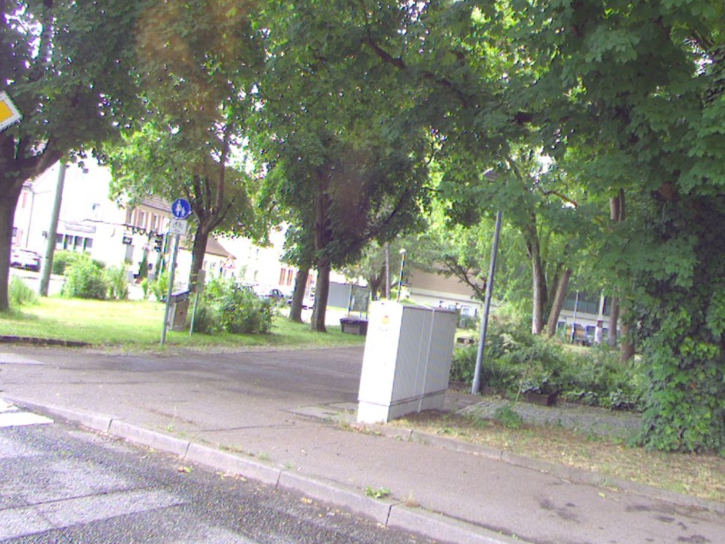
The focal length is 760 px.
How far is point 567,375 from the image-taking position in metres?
15.5

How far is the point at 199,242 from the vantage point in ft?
104

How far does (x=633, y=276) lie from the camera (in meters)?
7.84

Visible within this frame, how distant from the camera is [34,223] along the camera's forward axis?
61720mm

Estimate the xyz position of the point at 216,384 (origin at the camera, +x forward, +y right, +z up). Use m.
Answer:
(10.90, -2.04, -1.53)

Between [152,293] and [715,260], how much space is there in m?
30.6

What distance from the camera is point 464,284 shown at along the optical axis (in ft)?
234

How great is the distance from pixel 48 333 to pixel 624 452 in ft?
34.5

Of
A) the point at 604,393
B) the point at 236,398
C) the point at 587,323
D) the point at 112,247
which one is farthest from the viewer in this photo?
the point at 587,323

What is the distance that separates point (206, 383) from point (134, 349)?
4.45 meters

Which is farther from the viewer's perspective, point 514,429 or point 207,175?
point 207,175

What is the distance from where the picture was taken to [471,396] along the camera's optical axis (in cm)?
1373

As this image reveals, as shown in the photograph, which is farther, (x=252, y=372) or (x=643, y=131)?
(x=252, y=372)

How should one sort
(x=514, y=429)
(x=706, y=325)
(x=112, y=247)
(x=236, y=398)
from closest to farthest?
(x=706, y=325) → (x=514, y=429) → (x=236, y=398) → (x=112, y=247)

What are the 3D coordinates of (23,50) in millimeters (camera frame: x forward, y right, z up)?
(14876, -6234, 3956)

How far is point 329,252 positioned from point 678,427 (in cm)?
1970

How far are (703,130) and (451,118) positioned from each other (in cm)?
431

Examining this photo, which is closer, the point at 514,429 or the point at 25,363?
the point at 514,429

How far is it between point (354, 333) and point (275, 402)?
2048 cm

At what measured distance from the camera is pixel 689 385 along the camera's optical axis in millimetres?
8120

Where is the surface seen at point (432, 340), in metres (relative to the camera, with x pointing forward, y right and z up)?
(9.40, 0.88, -0.81)

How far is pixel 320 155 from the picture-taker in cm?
2170

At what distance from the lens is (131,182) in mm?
28120
